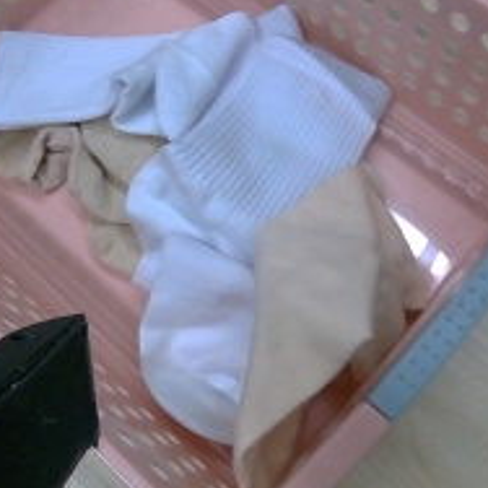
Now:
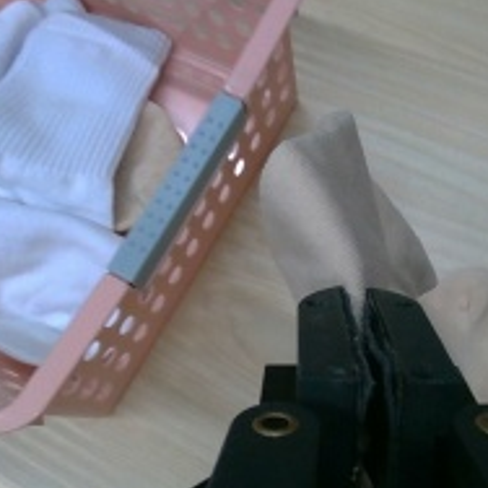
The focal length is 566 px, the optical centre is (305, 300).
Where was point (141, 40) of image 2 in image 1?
[363, 88]
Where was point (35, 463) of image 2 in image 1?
out of view
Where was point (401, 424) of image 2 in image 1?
out of view
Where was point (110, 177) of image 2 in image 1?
hidden
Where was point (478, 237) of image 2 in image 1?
out of view
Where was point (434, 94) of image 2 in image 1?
out of view
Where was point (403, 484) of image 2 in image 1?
out of view
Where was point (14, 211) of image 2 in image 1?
[210, 259]
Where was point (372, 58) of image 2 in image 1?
out of view
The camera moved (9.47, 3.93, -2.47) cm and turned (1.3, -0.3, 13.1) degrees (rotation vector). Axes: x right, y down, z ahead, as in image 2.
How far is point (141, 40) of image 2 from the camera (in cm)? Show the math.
In image 1: (363, 88)
Lens distortion: small
Corrected for the turn = (363, 88) rotated by (-1.3, 0.3, -13.1) degrees = (318, 94)
Shift in x = 318 − 141 = 177 px
Pixels from centre = 318 − 305 = 13 px
Depth = (focal length × move right − pixels from centre × move ahead) / shift = (566 × 9.47 − 13 × (-2.47)) / 177 = (5360.02 − (-32.11)) / 177 = 5392.13 / 177 = 30.5 cm
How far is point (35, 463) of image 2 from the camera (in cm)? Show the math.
In image 1: out of view, so can't triangulate
Estimated depth ≈ 26.4 cm
